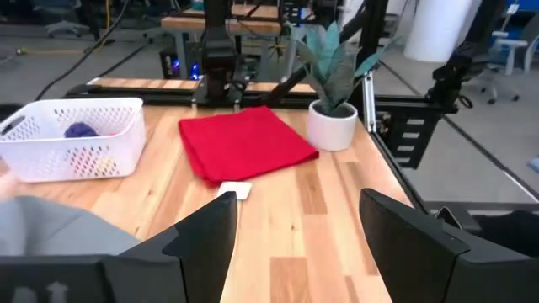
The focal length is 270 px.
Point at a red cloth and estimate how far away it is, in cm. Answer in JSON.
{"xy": [242, 144], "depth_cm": 54.7}
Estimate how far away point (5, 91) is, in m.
2.655
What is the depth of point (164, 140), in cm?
56.3
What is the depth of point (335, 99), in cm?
51.7
